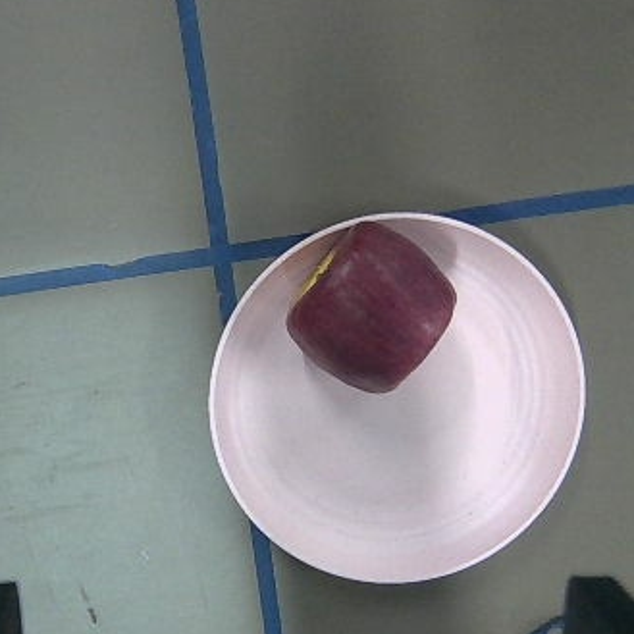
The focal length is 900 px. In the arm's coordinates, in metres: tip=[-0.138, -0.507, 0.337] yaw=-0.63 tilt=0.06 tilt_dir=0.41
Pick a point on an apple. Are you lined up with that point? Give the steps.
Apple: at (369, 303)
Going straight down, the gripper lands at: (243, 365)
Error right in the image ≈ 0.056 m
Error up in the image ≈ 0.036 m
Image right, in the arm's axes = (cos(yaw), sin(yaw)) = (cos(-0.63), sin(-0.63)) = (0.808, -0.589)
Image up, in the arm's axes = (-sin(yaw), cos(yaw)) = (0.589, 0.808)
Move = error right × image right + error up × image up = 0.056 × (0.808, -0.589) + 0.036 × (0.589, 0.808) = (0.066, -0.004) m
Goal = tip + move = (-0.138, -0.507) + (0.066, -0.004) = (-0.072, -0.511) m
Distance to move = √(0.066² + (-0.004)²) = 0.066 m
Lined up (within 0.02 m)? 0.066 ≥ 0.02, so no
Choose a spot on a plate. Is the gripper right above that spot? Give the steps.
Plate: at (424, 486)
Going straight down, the gripper lands at: (243, 365)
Error right in the image ≈ 0.100 m
Error up in the image ≈ -0.071 m
Image right, in the arm's axes = (cos(yaw), sin(yaw)) = (cos(-0.63), sin(-0.63)) = (0.808, -0.589)
Image up, in the arm's axes = (-sin(yaw), cos(yaw)) = (0.589, 0.808)
Move = error right × image right + error up × image up = 0.100 × (0.808, -0.589) + (-0.071) × (0.589, 0.808) = (0.039, -0.116) m
Goal = tip + move = (-0.138, -0.507) + (0.039, -0.116) = (-0.099, -0.623) m
Distance to move = √(0.039² + (-0.116)²) = 0.122 m
Lined up (within 0.02 m)? 0.122 ≥ 0.02, so no
